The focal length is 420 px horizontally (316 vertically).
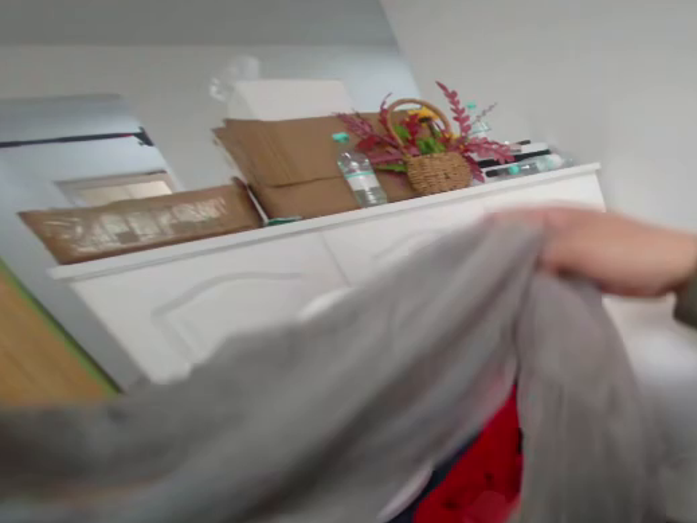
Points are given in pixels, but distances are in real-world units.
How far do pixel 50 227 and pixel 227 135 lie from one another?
37.7 centimetres

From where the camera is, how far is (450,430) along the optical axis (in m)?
0.15

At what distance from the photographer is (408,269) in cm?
18.8

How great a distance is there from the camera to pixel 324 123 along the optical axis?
3.675 ft

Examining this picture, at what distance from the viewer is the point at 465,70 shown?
5.561 feet

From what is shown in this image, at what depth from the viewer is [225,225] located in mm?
1049

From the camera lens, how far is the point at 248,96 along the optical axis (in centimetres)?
115.2

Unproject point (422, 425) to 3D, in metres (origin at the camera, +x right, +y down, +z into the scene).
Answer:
(0.023, 0.076, 0.151)

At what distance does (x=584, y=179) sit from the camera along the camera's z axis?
112.4cm

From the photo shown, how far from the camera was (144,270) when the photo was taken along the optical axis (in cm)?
103.1

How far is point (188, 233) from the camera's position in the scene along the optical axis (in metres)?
1.05

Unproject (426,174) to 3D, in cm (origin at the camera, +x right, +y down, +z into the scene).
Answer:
(17.2, -27.2, 103.5)

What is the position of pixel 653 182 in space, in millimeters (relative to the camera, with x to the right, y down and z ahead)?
(883, -344, 1091)
